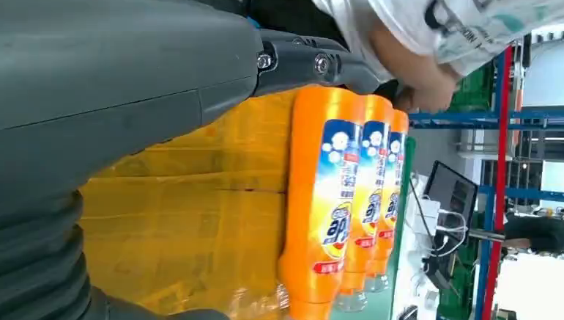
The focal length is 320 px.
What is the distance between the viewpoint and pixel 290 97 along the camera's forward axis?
38.7cm

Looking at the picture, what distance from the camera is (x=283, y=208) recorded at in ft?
1.27

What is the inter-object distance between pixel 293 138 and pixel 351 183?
3.33 inches

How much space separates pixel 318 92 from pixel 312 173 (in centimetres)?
9.1

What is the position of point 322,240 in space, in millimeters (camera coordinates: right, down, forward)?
(45, 89, 348)

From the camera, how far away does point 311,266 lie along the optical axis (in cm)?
34.7

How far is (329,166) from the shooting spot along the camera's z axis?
13.68 inches

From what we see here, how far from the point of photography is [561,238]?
2.63m

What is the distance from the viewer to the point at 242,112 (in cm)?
32.4

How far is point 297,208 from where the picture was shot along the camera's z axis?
35.8cm

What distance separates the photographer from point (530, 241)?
8.934 ft

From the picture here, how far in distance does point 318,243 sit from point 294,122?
5.58 inches

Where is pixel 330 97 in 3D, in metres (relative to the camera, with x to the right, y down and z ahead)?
(0.054, -0.069, 0.347)

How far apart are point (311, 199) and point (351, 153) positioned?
69 millimetres

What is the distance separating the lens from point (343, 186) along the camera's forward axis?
0.35 metres

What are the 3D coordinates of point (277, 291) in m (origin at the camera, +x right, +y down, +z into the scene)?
(-0.005, 0.163, 0.387)
